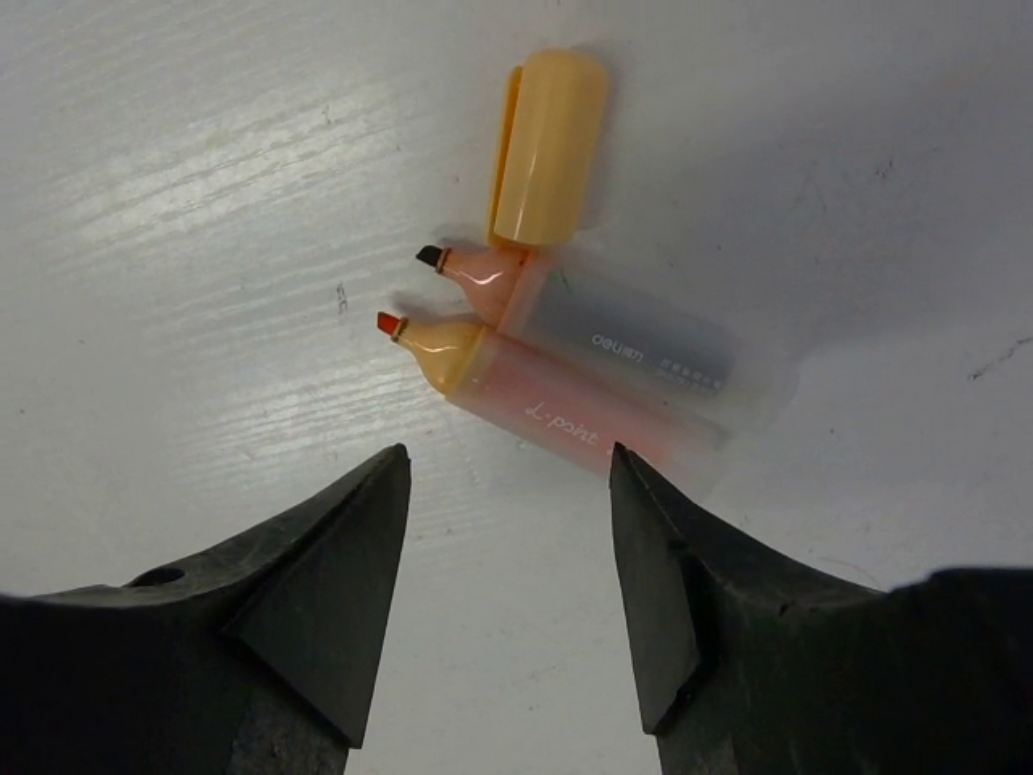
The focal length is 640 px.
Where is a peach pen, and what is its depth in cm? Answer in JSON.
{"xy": [489, 375], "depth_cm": 16.6}
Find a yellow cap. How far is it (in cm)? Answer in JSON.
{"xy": [554, 105], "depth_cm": 13.3}
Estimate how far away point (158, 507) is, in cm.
20.6
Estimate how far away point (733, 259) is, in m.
0.163
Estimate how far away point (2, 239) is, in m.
0.170
